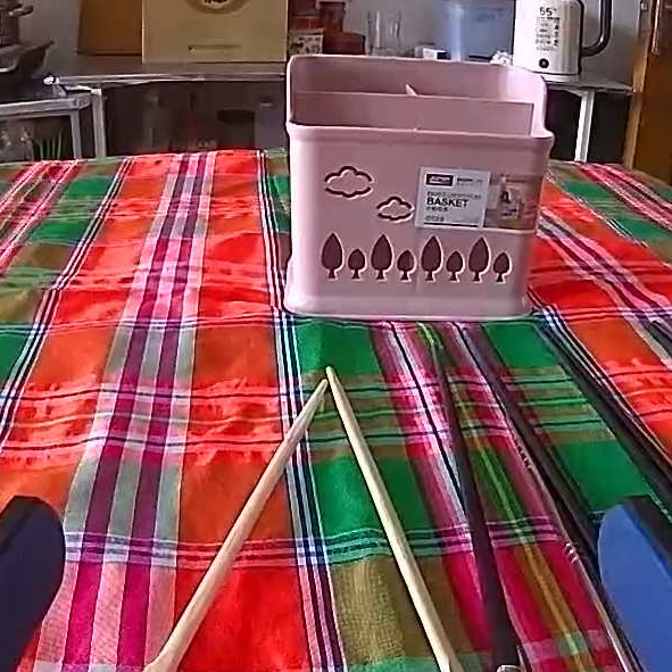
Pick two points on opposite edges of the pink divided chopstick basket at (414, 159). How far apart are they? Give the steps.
Real span ~ 13.8 cm
Edge pixels: (291, 186), (541, 190)
Span in pixels = sqrt((541 - 291)**2 + (190 - 186)**2) = 250 px
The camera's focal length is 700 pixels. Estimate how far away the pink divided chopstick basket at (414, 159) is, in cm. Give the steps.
Distance = focal length * real span / span in pixels = 700 * 13.8 / 250 = 38.6 cm
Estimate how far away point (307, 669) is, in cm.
19.1
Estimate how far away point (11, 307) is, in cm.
38.5
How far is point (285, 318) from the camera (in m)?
0.383
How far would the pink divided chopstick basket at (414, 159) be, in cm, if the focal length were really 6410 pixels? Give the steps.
Distance = focal length * real span / span in pixels = 6410 * 13.8 / 250 = 353.8 cm
